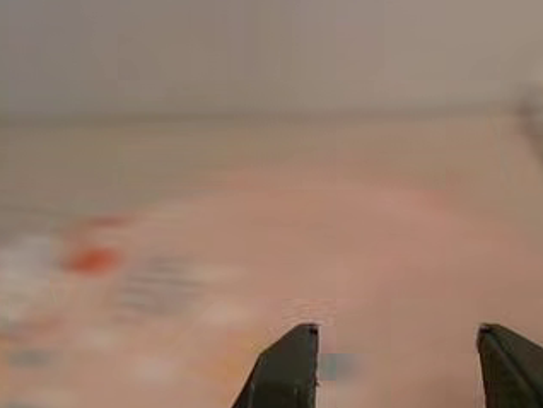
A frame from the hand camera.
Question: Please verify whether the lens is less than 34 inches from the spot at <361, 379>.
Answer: Yes

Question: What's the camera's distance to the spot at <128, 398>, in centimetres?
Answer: ~39.1 centimetres

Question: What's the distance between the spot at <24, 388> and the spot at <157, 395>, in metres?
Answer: ~0.076 metres

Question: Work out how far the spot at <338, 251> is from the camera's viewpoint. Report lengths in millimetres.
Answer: ~476 millimetres

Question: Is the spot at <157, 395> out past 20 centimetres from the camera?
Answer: Yes

